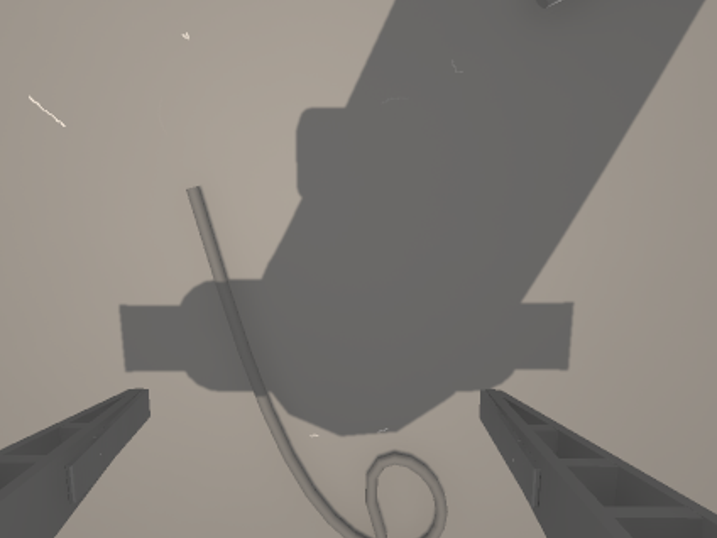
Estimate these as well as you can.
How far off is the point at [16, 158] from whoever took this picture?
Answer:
roughly 17.7 centimeters
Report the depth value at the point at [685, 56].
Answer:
roughly 18.0 centimeters
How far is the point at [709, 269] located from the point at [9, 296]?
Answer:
roughly 27.7 centimeters
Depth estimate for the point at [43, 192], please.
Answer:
roughly 17.9 centimeters
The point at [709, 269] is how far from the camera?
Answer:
roughly 19.5 centimeters
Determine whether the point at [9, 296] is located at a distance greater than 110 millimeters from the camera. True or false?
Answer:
true
